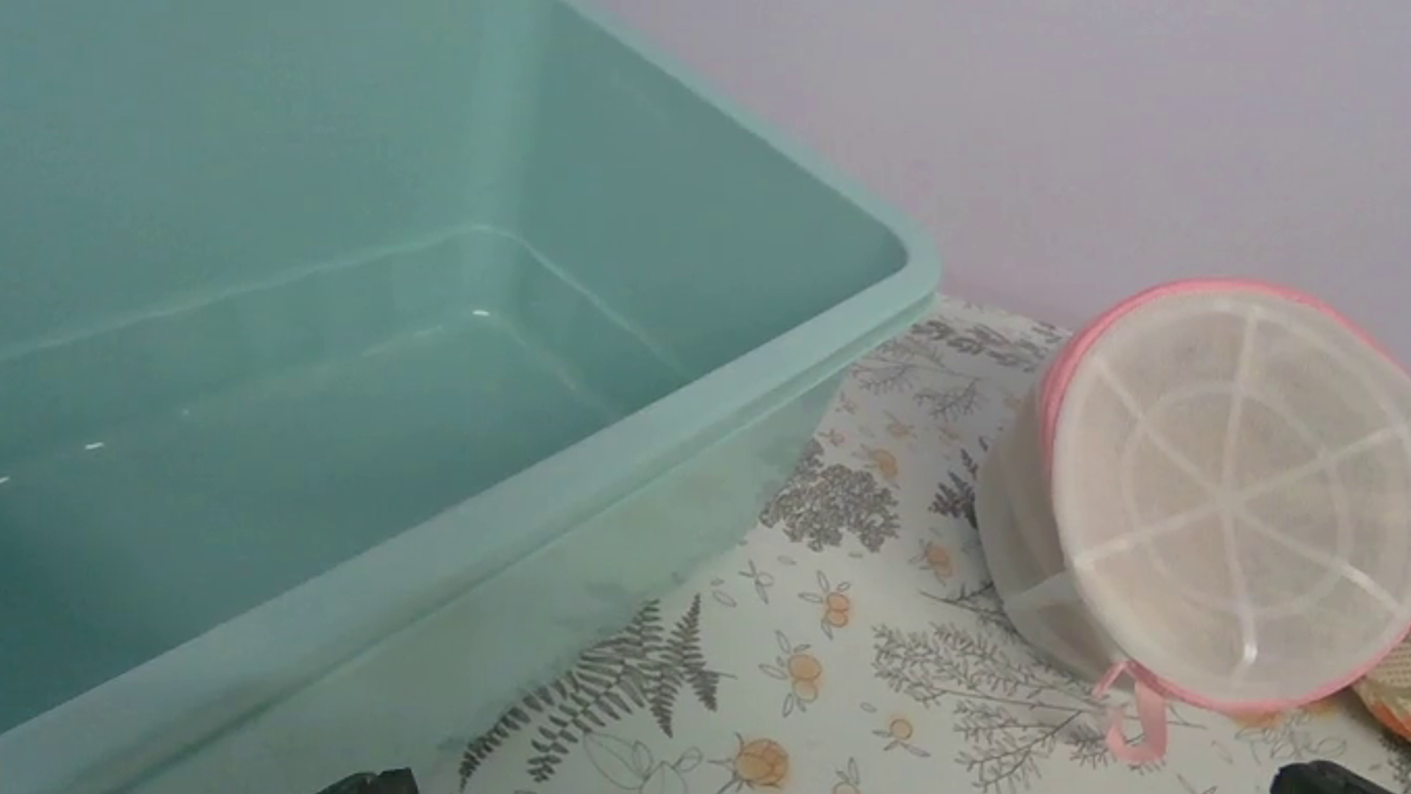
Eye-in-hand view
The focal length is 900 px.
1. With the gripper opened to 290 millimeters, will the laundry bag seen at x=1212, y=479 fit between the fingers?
Yes
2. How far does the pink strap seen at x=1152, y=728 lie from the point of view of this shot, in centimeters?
36.4 centimeters
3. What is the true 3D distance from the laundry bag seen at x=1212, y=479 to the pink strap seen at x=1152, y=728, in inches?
4.3 inches
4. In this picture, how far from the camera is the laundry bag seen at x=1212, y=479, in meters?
0.324 meters
